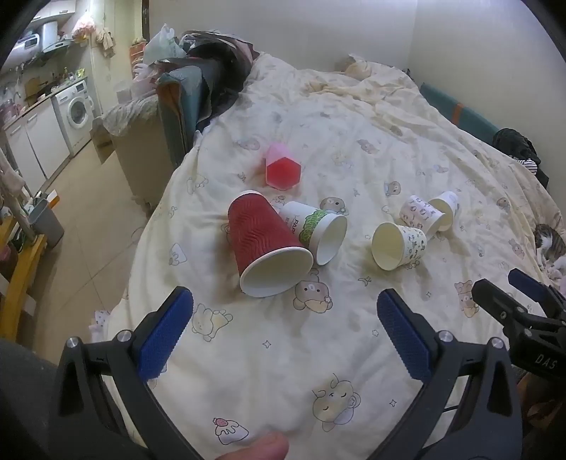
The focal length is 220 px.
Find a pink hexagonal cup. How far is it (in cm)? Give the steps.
Position in the image: (282, 170)
Endpoints: (265, 167), (300, 165)
Apparent span = sqrt((300 - 265)^2 + (167 - 165)^2) = 35 px
Real span: about 6.2 cm
Distance from the camera = focal length * real span / apparent span = 220 * 6.2 / 35 = 39.0 cm
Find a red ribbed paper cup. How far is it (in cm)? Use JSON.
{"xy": [263, 241], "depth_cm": 22.0}
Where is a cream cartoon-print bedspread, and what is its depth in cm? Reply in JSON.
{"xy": [268, 357], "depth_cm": 18.9}
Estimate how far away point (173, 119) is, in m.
0.435
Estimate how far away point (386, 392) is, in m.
0.172
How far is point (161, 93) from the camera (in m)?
0.375
